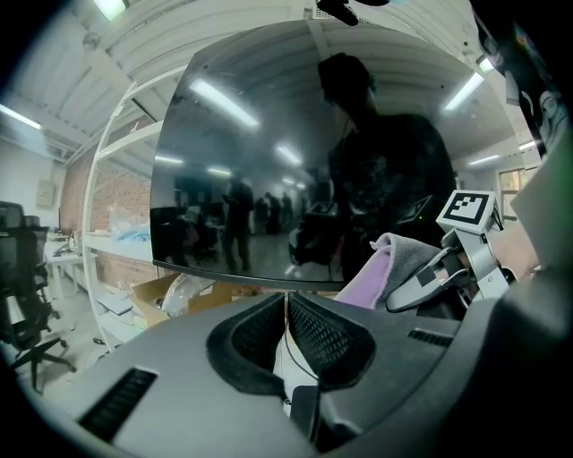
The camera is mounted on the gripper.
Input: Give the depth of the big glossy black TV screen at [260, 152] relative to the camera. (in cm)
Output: 18.7 centimeters
